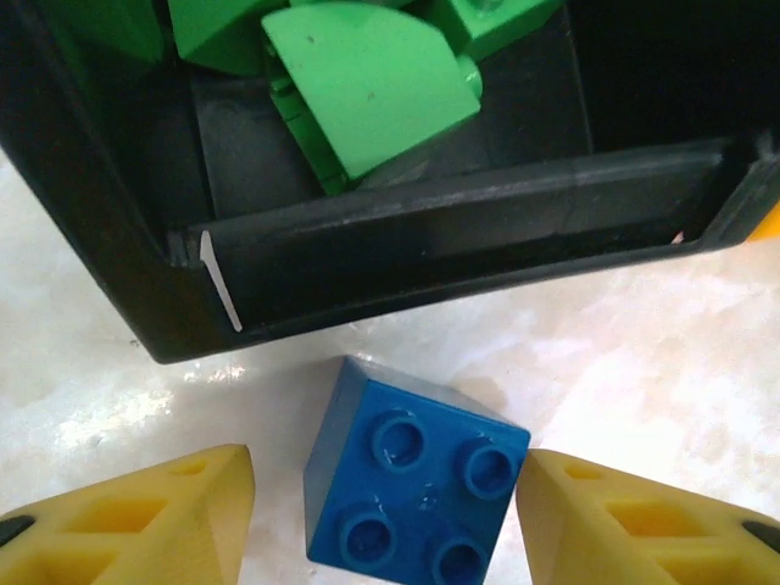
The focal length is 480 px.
**Any black bin in view?**
Yes

**Do you see a blue brick anywhere?**
Yes

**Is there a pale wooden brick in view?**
No

